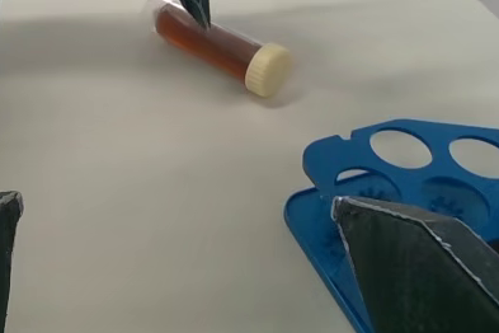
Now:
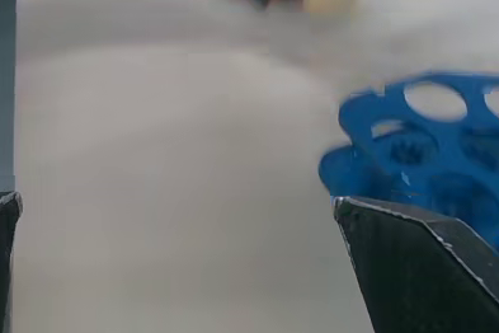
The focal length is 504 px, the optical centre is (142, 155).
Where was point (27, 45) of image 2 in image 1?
[1, 69]
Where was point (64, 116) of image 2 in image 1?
[30, 143]
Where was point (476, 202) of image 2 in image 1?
hidden
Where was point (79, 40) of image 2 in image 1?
[54, 66]
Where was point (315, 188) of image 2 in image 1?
[279, 230]
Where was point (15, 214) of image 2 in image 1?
on the gripper
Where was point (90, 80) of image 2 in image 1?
[61, 108]
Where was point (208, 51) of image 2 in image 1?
[182, 85]
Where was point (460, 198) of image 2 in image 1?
hidden
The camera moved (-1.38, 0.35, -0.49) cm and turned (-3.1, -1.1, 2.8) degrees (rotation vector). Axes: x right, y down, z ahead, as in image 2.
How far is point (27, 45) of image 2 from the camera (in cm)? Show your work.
In image 1: (1, 69)
Lens distortion: small
Without the rotation = (1, 69) rotated by (3.1, 1.1, -2.8) degrees = (5, 48)
Parallax in x = 5 - 27 = -22 px
Pixels from centre = 5 - 142 = -137 px
Depth = (focal length * move right - pixels from centre * move ahead) / parallax = (504 * (-1.38) - (-137) * (-0.49)) / (-22) = (-695.52 - 67.13) / (-22) = -762.65 / (-22) = 34.7 cm
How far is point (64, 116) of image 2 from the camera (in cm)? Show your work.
In image 1: (30, 143)
Lens distortion: small
Without the rotation = (30, 143) rotated by (3.1, 1.1, -2.8) degrees = (39, 121)
Parallax in x = 39 - 64 = -25 px
Pixels from centre = 39 - 142 = -103 px
Depth = (focal length * move right - pixels from centre * move ahead) / parallax = (504 * (-1.38) - (-103) * (-0.49)) / (-25) = (-695.52 - 50.47) / (-25) = -745.99 / (-25) = 29.8 cm
